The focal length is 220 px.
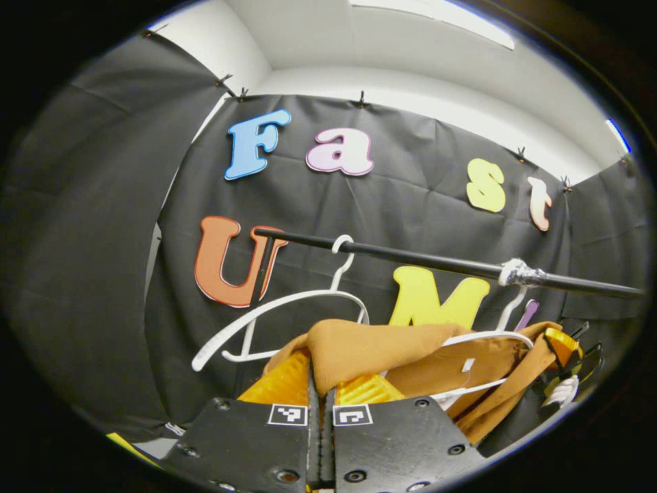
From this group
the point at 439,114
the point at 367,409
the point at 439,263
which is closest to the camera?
the point at 367,409

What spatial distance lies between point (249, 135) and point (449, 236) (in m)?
0.75

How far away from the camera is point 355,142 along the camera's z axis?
0.64 meters

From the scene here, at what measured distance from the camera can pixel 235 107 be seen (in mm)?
658

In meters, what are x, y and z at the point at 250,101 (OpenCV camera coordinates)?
(-0.307, -0.672, 0.663)

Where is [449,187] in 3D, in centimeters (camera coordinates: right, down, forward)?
(40.1, -22.4, 62.0)

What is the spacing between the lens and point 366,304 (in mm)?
580

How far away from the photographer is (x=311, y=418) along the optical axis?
6.0 cm

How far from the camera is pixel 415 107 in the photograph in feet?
2.21

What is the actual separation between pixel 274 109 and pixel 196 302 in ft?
2.70

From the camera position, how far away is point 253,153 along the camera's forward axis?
2.065ft

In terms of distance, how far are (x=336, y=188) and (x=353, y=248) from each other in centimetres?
40.7

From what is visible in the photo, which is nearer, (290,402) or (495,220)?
(290,402)

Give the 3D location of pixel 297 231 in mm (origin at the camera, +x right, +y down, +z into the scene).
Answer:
(-89, -48, 623)

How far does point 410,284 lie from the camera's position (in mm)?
571

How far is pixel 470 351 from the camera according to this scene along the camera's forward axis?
0.15m

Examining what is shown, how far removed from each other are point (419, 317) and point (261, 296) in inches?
17.82

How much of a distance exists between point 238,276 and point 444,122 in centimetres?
99.7

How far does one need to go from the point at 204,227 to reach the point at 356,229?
0.47 m

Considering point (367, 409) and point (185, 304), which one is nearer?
point (367, 409)

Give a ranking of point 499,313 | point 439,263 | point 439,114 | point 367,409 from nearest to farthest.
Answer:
1. point 367,409
2. point 439,263
3. point 499,313
4. point 439,114

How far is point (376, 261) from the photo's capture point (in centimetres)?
59.4
